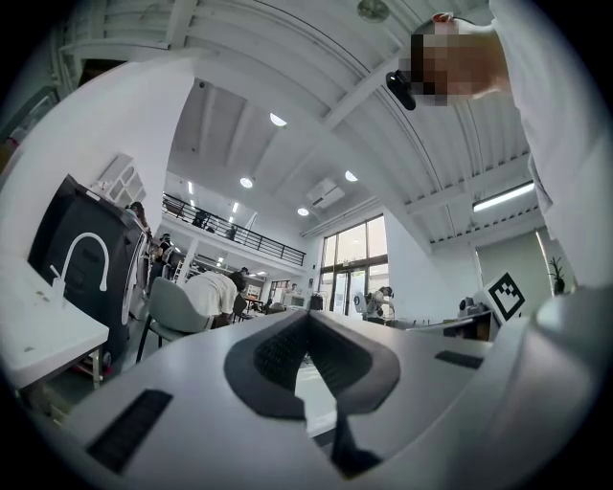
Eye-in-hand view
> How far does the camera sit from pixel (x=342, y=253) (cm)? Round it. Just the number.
637
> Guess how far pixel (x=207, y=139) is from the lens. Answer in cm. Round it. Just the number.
452
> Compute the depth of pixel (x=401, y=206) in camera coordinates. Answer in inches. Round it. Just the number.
83
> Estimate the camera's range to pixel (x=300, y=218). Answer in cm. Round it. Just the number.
794
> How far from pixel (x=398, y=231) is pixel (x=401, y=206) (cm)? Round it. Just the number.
252
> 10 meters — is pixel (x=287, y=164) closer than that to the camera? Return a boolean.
true
